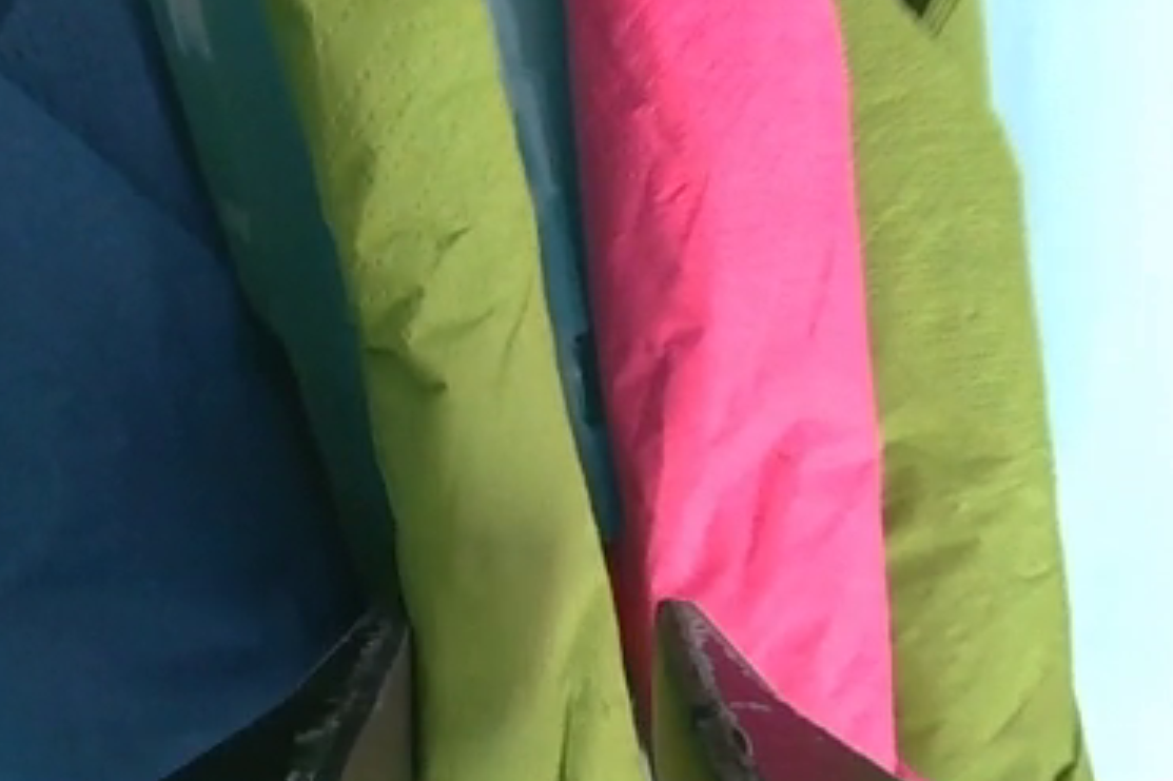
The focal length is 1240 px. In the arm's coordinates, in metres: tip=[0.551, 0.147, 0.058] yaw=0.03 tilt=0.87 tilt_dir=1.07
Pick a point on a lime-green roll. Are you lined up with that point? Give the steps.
Lime-green roll: pixel (475, 507)
Spot straight below the gripper: (532, 630)
Gap right in the picture ≈ -0.009 m
Gap up in the picture ≈ 0.017 m
Picture right, in the arm's axes = (cos(yaw), sin(yaw)) = (cos(0.03), sin(0.03)) = (1.000, 0.030)
Picture up, in the arm's axes = (-sin(yaw), cos(yaw)) = (-0.030, 1.000)
Move = gap right × picture right + gap up × picture up = -0.009 × (1.000, 0.030) + 0.017 × (-0.030, 1.000) = (-0.010, 0.017) m
Goal = tip + move = (0.551, 0.147) + (-0.010, 0.017) = (0.541, 0.164) m
Length of the move = √((-0.010)² + 0.017²) = 0.01972 m
Lined up (within 0.02 m)? 0.01972 < 0.02, so yes
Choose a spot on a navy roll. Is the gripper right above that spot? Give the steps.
Navy roll: pixel (1, 349)
Spot straight below the gripper: (532, 630)
Gap right in the picture ≈ -0.055 m
Gap up in the picture ≈ 0.036 m
Picture right, in the arm's axes = (cos(yaw), sin(yaw)) = (cos(0.03), sin(0.03)) = (1.000, 0.030)
Picture up, in the arm's axes = (-sin(yaw), cos(yaw)) = (-0.030, 1.000)
Move = gap right × picture right + gap up × picture up = -0.055 × (1.000, 0.030) + 0.036 × (-0.030, 1.000) = (-0.056, 0.034) m
Goal = tip + move = (0.551, 0.147) + (-0.056, 0.034) = (0.495, 0.181) m
Length of the move = √((-0.056)² + 0.034²) = 0.066 m
Lined up (within 0.02 m)? 0.066 ≥ 0.02, so no
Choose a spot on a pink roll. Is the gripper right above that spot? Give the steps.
Pink roll: pixel (728, 286)
Spot straight below the gripper: (532, 630)
Gap right in the picture ≈ 0.038 m
Gap up in the picture ≈ 0.041 m
Picture right, in the arm's axes = (cos(yaw), sin(yaw)) = (cos(0.03), sin(0.03)) = (1.000, 0.030)
Picture up, in the arm's axes = (-sin(yaw), cos(yaw)) = (-0.030, 1.000)
Move = gap right × picture right + gap up × picture up = 0.038 × (1.000, 0.030) + 0.041 × (-0.030, 1.000) = (0.037, 0.042) m
Goal = tip + move = (0.551, 0.147) + (0.037, 0.042) = (0.588, 0.189) m
Length of the move = √(0.037² + 0.042²) = 0.056 m
Lined up (within 0.02 m)? 0.056 ≥ 0.02, so no
